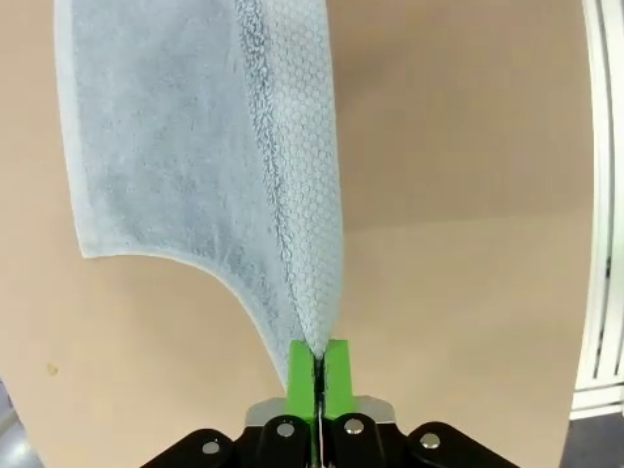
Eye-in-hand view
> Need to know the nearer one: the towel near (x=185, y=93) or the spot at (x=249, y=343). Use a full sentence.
Comparing the towel near (x=185, y=93) with the spot at (x=249, y=343), the nearer to the camera is the towel near (x=185, y=93).
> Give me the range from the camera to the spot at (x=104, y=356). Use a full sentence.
The camera is separated from the spot at (x=104, y=356) by 41.1 centimeters.
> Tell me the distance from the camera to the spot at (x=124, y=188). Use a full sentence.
The camera's distance to the spot at (x=124, y=188) comes out to 35.3 centimeters.
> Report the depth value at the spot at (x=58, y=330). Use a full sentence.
The spot at (x=58, y=330) lies at roughly 41.3 centimeters from the camera.
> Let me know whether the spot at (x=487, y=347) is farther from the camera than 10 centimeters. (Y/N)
Y.
